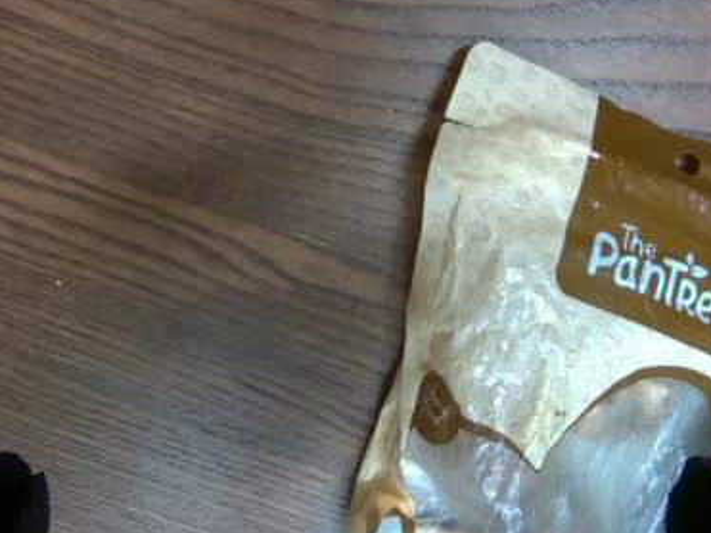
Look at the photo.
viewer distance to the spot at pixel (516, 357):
0.18 m
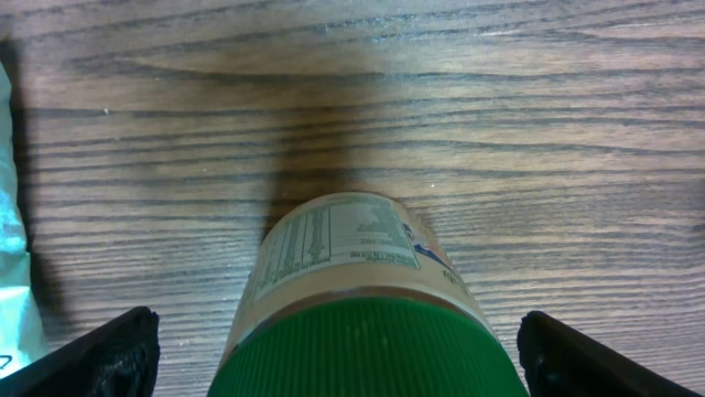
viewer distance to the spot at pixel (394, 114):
0.12 m
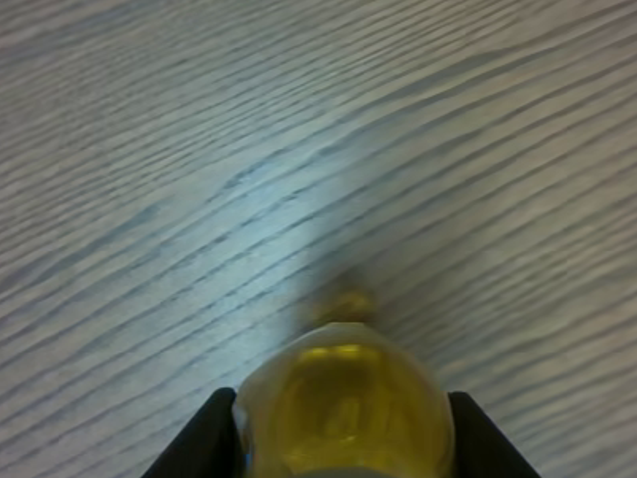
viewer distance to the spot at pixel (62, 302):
0.23 m
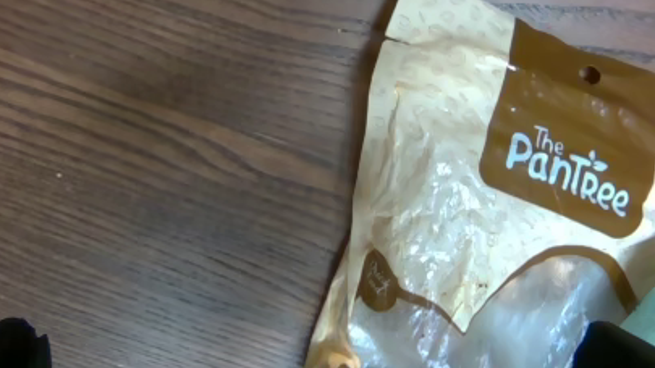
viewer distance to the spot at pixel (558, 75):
0.19 m
